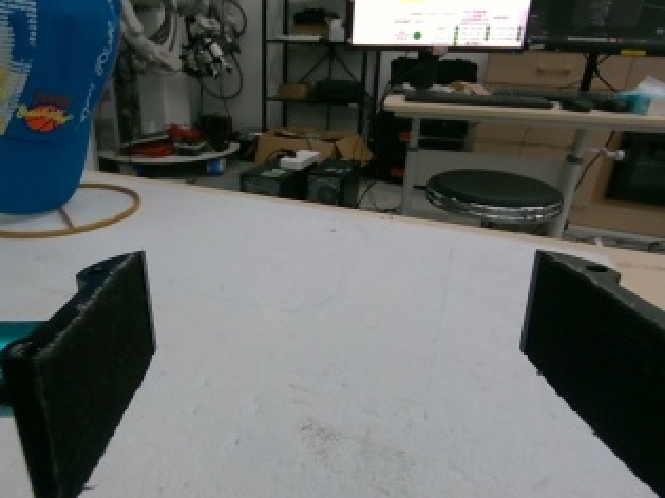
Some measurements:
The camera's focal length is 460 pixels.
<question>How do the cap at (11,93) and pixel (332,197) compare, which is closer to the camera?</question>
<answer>the cap at (11,93)</answer>
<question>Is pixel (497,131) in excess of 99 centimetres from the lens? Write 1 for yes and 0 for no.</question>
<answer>1</answer>
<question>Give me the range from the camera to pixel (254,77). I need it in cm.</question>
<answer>about 317 centimetres</answer>
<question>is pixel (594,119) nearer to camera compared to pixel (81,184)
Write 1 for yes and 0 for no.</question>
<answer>0</answer>
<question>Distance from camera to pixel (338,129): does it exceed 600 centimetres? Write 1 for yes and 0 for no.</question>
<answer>0</answer>
